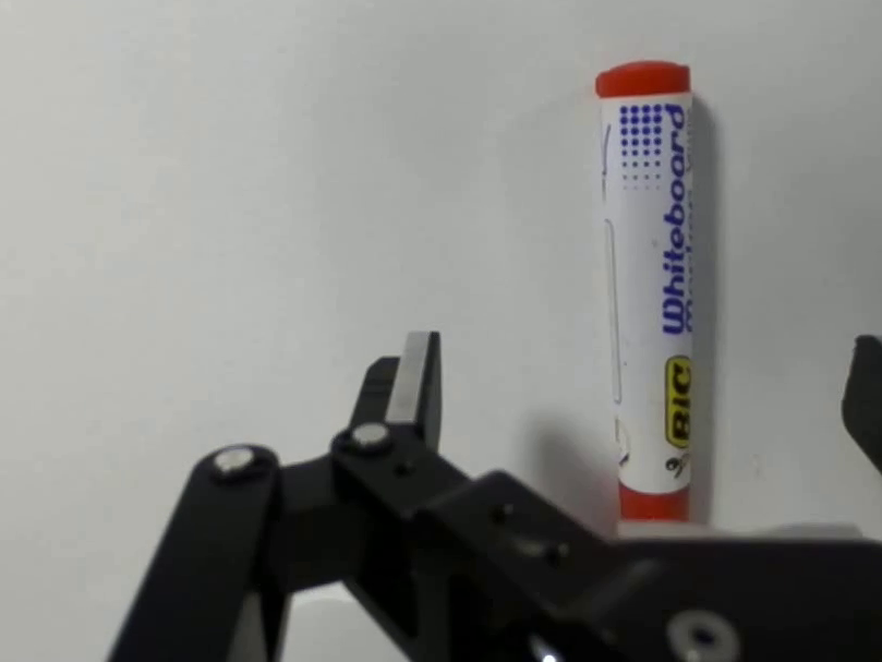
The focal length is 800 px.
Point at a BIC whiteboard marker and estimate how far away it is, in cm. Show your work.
Location: (652, 238)
Endpoints: (641, 61), (667, 524)
Size in the image = √((667 − 641)² + (524 − 61)²) = 464 px
Actual size ≈ 10.9 cm
Distance from the camera = focal length × actual size ÷ size in the image = 800 × 10.9 ÷ 464 = 18.8 cm
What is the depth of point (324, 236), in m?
0.198
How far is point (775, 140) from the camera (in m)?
0.186
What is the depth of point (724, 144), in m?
0.187
